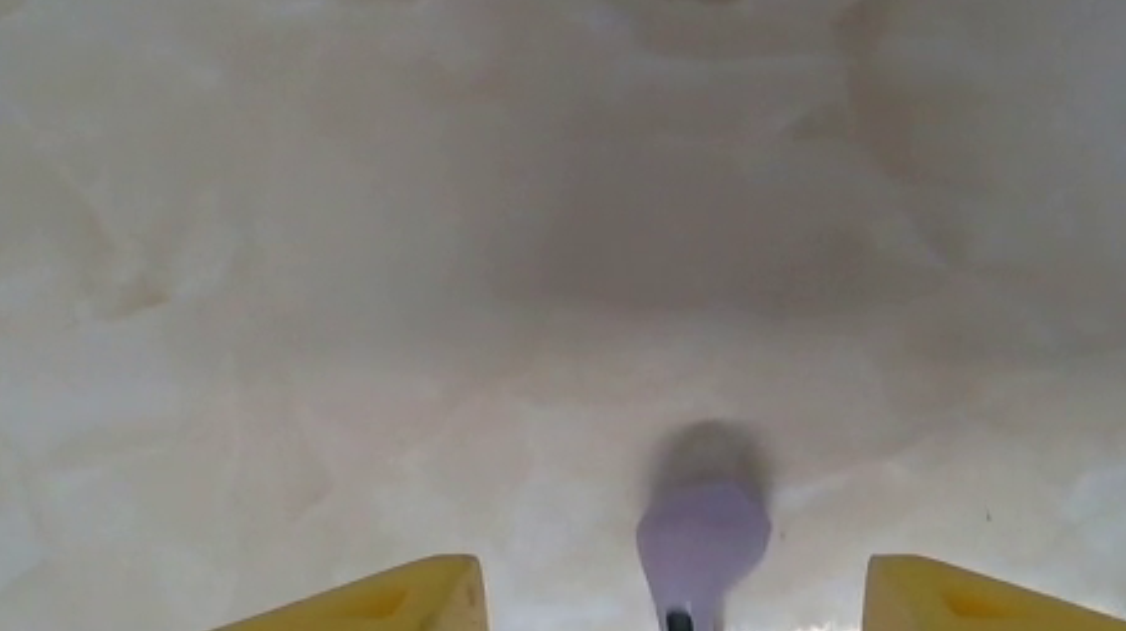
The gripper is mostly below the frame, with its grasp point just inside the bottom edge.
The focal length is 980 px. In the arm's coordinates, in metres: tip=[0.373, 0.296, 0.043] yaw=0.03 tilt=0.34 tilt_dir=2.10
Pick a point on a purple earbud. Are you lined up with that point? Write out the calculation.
Purple earbud: pixel (699, 567)
Going straight down, the gripper lands at: (709, 494)
Offset right in the image ≈ 0.000 m
Offset up in the image ≈ -0.007 m
Image right, in the arm's axes = (cos(yaw), sin(yaw)) = (cos(0.03), sin(0.03)) = (1.000, 0.030)
Image up, in the arm's axes = (-sin(yaw), cos(yaw)) = (-0.030, 1.000)
Move = offset right × image right + offset up × image up = 0.000 × (1.000, 0.030) + (-0.007) × (-0.030, 1.000) = (0.000, -0.007) m
Goal = tip + move = (0.373, 0.296) + (0.000, -0.007) = (0.373, 0.289) m
Length of the move = √(0.000² + (-0.007)²) = 0.007 m
Lined up (within 0.02 m)? 0.007 < 0.02, so yes
